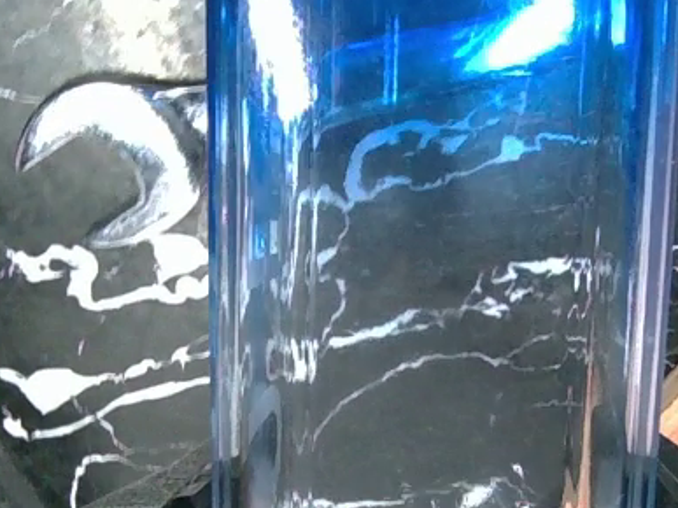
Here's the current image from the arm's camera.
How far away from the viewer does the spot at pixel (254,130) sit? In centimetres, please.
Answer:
10
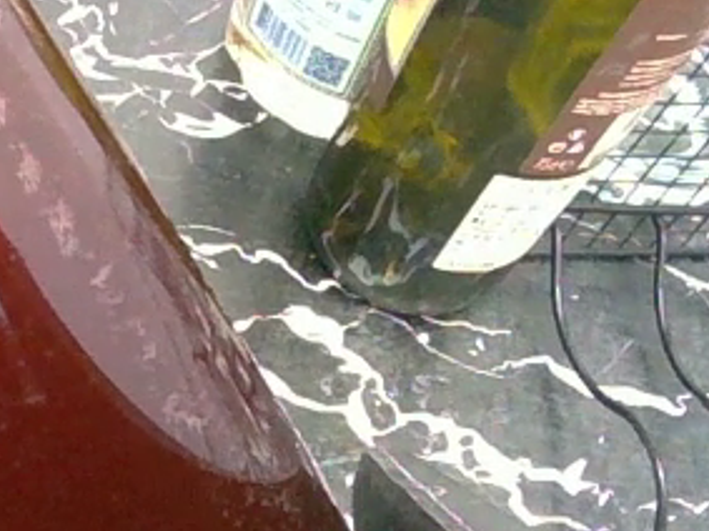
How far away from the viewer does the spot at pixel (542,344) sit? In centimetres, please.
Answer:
39
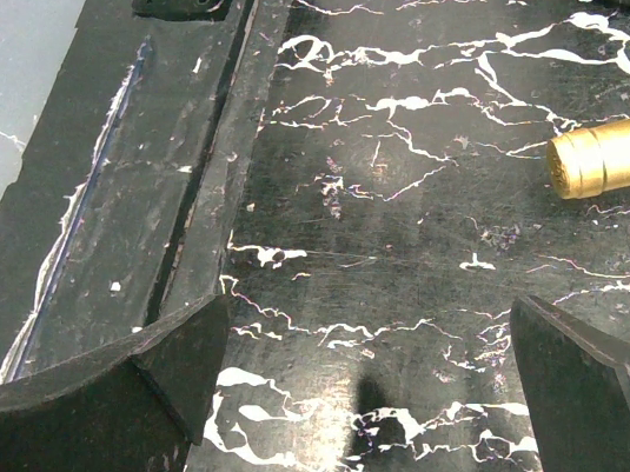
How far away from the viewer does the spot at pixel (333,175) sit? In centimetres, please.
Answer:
28
